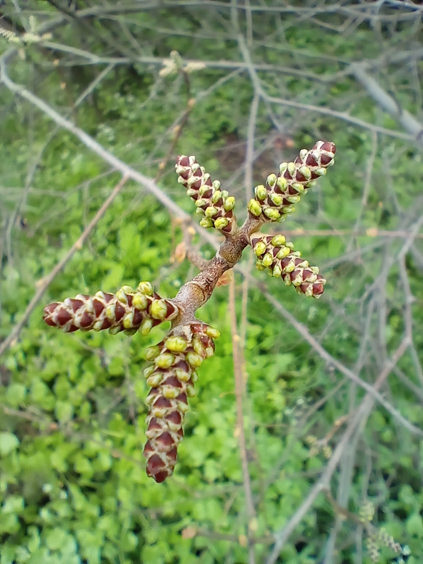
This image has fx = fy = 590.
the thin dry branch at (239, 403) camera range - 20.8 cm.
